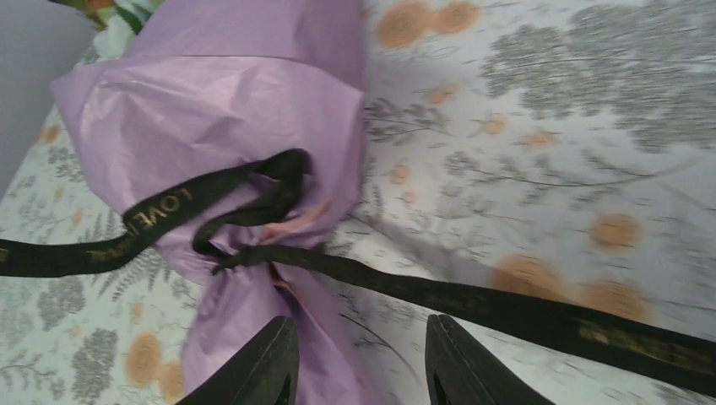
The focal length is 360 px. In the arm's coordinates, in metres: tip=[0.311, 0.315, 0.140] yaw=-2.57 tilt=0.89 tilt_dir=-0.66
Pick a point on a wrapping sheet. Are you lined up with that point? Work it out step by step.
Wrapping sheet: at (630, 148)
Where the gripper would land, going straight down: (458, 341)
Gap right in the image ≈ 0.104 m
Gap up in the image ≈ 0.099 m
Image right, in the arm's axes = (cos(yaw), sin(yaw)) = (cos(-2.57), sin(-2.57)) = (-0.841, -0.541)
Image up, in the arm's axes = (-sin(yaw), cos(yaw)) = (0.541, -0.841)
Move = gap right × image right + gap up × image up = 0.104 × (-0.841, -0.541) + 0.099 × (0.541, -0.841) = (-0.034, -0.140) m
Target = tip + move = (0.311, 0.315) + (-0.034, -0.140) = (0.277, 0.175) m
Length of the move = √((-0.034)² + (-0.140)²) = 0.144 m
Lined up (within 0.02 m)? 0.144 ≥ 0.02, so no
